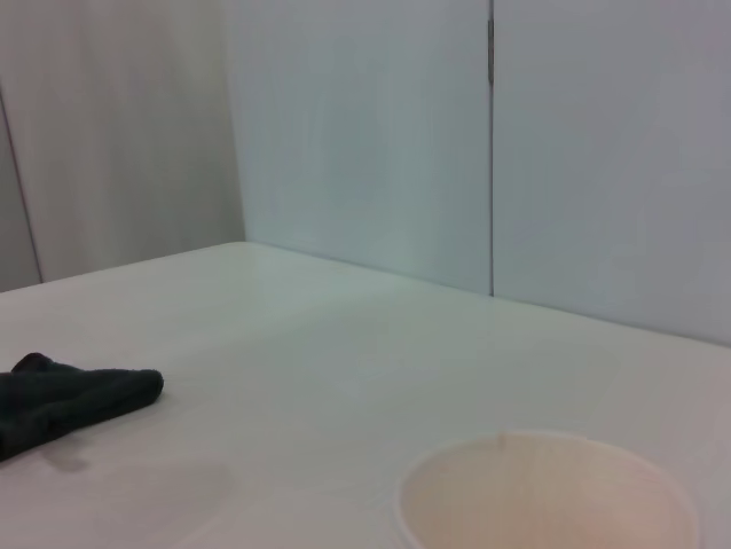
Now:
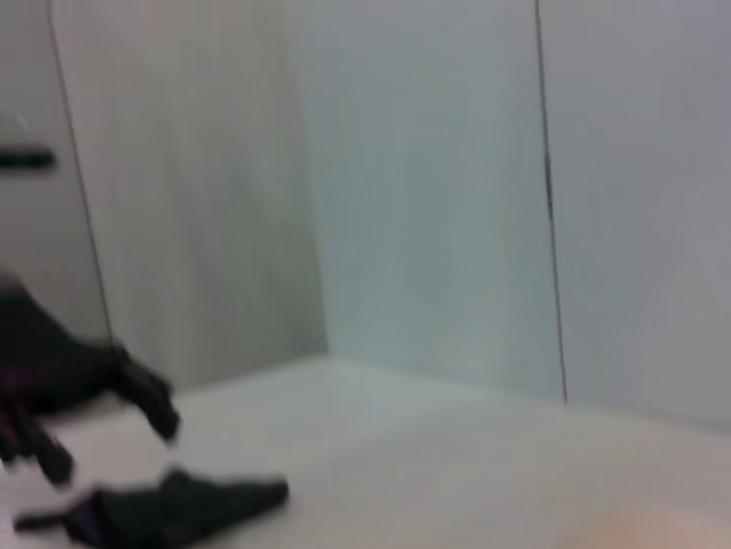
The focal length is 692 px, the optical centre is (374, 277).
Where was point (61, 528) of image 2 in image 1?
out of view
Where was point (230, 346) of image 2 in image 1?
[153, 226]
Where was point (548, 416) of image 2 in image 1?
[470, 314]
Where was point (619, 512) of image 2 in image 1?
[530, 422]
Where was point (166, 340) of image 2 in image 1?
[86, 217]
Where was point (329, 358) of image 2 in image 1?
[247, 242]
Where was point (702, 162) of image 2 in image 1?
[670, 27]
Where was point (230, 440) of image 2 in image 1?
[116, 325]
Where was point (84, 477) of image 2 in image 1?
out of view
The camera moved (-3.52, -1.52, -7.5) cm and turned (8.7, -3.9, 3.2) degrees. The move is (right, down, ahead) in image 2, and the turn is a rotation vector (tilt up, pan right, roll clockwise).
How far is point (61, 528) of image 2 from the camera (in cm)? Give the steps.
In image 1: out of view, so can't triangulate
Depth: about 49.7 cm
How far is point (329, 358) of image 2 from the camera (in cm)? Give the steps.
In image 1: (247, 242)
Lens distortion: small
Corrected for the turn = (247, 242) rotated by (-8.7, 3.9, -3.2) degrees = (296, 353)
Shift in x = 296 - 329 = -33 px
Pixels from centre = 296 - 374 = -78 px
Depth = (focal length * move right - pixels from centre * move ahead) / shift = (692 * (-3.52) - (-78) * (-7.5)) / (-33) = (-2435.84 - 585) / (-33) = -3020.84 / (-33) = 91.5 cm
